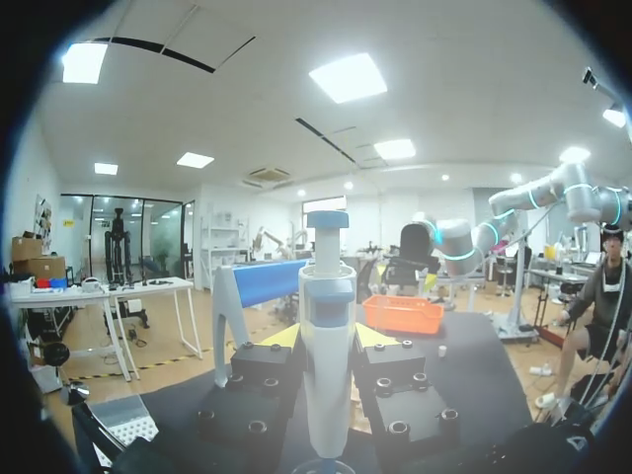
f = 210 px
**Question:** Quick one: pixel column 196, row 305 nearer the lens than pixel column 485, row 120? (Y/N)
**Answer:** N.

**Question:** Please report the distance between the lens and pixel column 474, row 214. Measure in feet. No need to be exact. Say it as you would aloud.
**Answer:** Fourteen feet.

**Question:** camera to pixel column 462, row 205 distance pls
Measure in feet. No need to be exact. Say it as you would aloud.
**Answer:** Fifteen feet.

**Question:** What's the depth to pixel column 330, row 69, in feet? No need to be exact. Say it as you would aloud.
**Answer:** Four feet.

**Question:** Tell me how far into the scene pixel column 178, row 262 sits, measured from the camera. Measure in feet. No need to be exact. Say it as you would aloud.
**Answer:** Sixteen feet.

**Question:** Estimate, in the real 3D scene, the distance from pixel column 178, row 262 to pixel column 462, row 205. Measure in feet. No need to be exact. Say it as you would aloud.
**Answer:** Twenty-six feet.

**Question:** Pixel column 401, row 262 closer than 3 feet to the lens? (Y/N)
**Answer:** Y.

